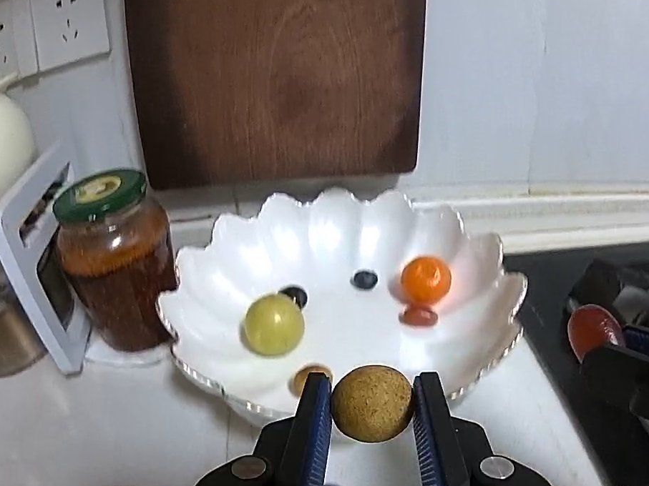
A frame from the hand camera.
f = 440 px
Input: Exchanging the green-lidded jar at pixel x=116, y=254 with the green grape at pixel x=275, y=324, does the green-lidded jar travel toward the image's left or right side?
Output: Right
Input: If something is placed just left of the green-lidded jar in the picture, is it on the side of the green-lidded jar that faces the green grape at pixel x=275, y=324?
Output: No
